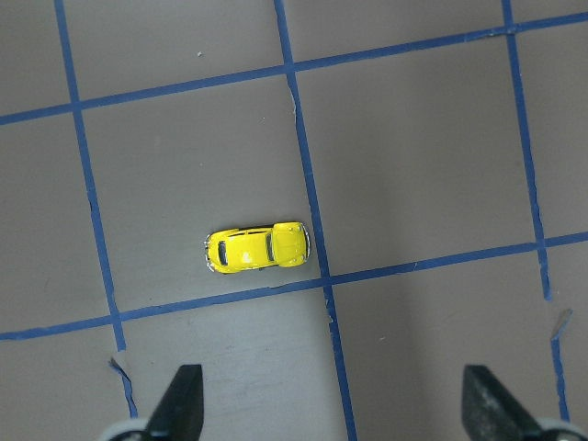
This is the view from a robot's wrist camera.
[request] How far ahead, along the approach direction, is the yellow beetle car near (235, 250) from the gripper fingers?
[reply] 27.8 cm
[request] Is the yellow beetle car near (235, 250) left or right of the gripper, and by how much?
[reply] 7.5 cm left
